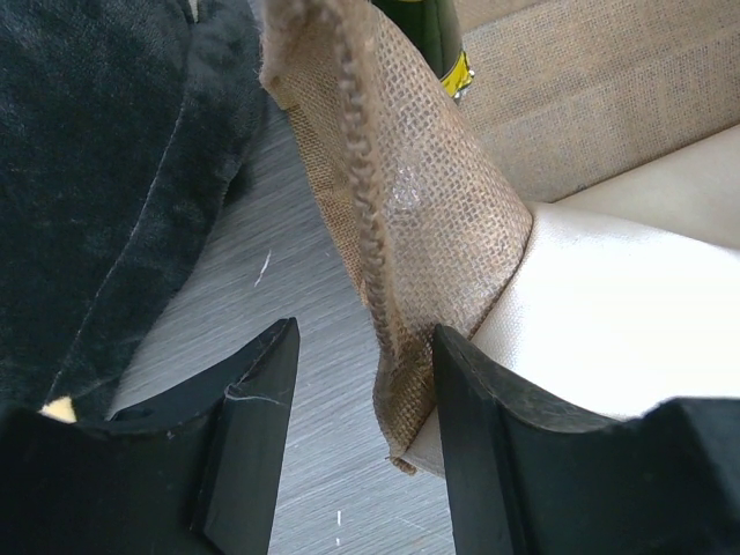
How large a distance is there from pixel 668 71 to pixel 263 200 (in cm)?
26.5

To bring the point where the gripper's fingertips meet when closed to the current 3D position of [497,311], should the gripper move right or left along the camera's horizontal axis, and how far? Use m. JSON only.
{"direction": "right", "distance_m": 0.042}

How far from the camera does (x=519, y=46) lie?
0.28m

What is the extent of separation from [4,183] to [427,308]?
17.9 cm

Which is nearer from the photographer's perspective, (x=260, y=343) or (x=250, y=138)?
(x=260, y=343)

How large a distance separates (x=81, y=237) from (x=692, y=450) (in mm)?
235

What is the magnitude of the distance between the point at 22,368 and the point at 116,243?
0.09 metres

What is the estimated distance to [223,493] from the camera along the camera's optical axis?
0.07m

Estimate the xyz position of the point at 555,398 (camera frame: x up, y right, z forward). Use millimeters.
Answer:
(-23, 35, 86)

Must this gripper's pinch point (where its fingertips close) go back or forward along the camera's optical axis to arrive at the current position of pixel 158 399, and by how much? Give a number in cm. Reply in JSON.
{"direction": "back", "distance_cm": 6.7}

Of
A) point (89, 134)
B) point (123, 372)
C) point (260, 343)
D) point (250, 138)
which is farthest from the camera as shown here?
point (123, 372)

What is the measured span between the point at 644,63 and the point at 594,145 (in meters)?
0.06

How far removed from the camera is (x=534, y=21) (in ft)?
0.90

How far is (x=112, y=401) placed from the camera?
28.8 centimetres

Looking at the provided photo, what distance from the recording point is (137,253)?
0.22 metres

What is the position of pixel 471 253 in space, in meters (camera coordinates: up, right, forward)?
(0.008, 0.031, 0.137)

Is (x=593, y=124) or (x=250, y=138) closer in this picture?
(x=250, y=138)

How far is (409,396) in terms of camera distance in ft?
0.47

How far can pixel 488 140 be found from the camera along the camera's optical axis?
28.1 cm

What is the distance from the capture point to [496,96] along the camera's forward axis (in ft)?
0.91

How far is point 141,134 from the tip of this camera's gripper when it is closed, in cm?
13.8

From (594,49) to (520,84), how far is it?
0.05 metres

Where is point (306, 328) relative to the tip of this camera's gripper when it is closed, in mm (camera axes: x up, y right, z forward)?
(-15, -38, 142)

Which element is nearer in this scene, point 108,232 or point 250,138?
point 108,232

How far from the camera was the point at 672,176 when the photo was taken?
26.1cm

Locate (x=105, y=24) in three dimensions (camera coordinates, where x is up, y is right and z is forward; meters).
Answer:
(0.104, -0.108, 0.182)

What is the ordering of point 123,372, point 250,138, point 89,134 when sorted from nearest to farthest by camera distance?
point 89,134 < point 250,138 < point 123,372
